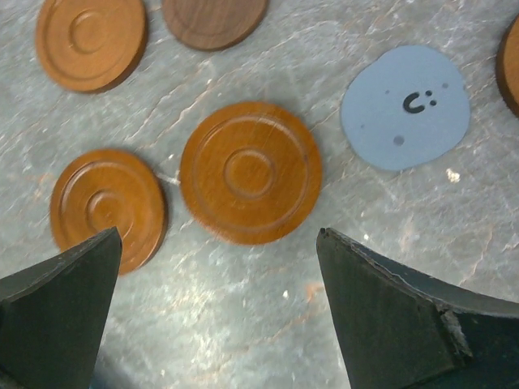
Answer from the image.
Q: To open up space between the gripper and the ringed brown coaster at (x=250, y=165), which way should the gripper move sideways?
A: left
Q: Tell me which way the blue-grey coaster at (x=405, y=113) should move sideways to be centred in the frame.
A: left
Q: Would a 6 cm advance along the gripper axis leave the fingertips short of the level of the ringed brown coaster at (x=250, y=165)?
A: yes
